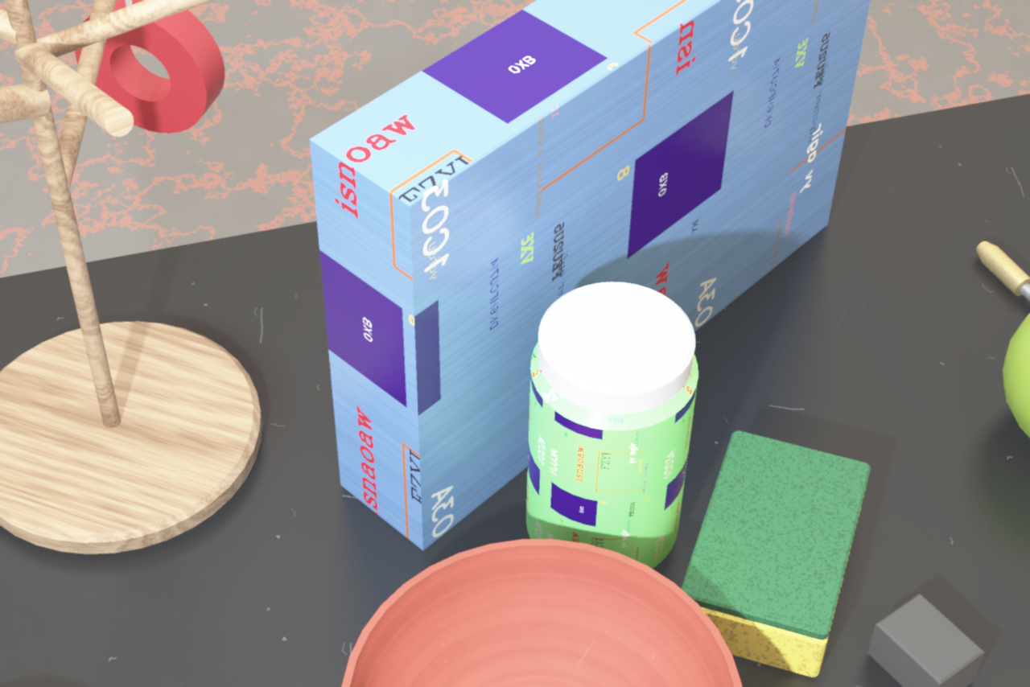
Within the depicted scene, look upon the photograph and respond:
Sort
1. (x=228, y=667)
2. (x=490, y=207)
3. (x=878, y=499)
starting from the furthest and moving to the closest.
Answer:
(x=878, y=499), (x=228, y=667), (x=490, y=207)

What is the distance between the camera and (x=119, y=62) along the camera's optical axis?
84.4 centimetres

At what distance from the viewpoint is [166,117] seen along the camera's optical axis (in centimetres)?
84.8

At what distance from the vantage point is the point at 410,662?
0.713m

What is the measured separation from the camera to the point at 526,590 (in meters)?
0.731

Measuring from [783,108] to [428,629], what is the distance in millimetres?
297

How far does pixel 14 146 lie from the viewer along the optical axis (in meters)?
2.216

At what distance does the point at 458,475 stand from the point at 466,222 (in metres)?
0.145

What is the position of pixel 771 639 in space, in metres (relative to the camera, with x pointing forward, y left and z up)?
(0.729, -0.106, -0.122)

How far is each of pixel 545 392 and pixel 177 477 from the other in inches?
7.49

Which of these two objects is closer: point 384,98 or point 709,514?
point 384,98

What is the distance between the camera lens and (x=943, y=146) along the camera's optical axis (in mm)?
983

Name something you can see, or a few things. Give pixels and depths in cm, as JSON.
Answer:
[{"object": "box", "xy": [554, 206], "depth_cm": 71.2}, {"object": "block", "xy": [924, 647], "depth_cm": 72.3}]

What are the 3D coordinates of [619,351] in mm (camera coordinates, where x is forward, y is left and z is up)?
(696, -41, -3)

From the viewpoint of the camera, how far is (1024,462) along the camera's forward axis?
82.4cm

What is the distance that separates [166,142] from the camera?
222.6 cm

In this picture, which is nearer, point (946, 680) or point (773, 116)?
point (946, 680)

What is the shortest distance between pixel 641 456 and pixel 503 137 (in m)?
0.142
